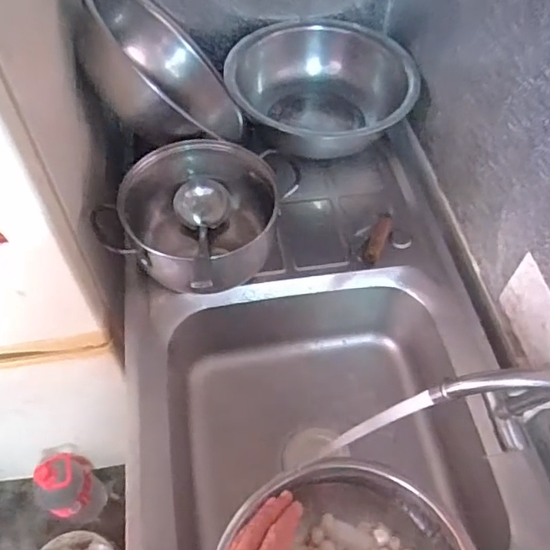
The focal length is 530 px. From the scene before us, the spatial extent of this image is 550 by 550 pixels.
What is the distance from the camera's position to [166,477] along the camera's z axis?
2.090ft

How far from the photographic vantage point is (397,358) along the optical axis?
88.4 cm

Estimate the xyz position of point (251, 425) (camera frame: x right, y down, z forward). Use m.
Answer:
(-0.038, 0.247, 0.851)

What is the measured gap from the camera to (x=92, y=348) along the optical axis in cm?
80.9

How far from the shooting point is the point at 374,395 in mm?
889

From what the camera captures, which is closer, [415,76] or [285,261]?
[285,261]

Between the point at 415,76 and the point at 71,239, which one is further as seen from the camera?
the point at 415,76

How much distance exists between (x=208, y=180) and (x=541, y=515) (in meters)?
0.648

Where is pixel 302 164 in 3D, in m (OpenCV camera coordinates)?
(0.051, -0.202, 0.969)

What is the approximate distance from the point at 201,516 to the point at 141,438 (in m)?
0.171

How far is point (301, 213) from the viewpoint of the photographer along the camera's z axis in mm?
896

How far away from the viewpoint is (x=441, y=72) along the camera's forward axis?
2.988 ft

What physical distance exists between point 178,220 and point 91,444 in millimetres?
743

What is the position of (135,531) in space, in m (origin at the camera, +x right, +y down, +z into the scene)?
(-0.158, 0.290, 0.584)

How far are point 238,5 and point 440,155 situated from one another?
480 mm

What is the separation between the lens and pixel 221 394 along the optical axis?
2.800ft

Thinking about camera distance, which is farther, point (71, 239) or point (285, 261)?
point (285, 261)

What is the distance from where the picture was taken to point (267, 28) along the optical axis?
1035 millimetres

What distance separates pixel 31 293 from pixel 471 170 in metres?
0.657

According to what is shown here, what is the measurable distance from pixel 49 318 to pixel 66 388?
603 mm

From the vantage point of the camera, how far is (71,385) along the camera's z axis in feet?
4.167

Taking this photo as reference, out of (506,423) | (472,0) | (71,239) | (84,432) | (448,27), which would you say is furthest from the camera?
(84,432)

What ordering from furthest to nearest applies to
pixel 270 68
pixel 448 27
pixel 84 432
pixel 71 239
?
1. pixel 84 432
2. pixel 270 68
3. pixel 448 27
4. pixel 71 239
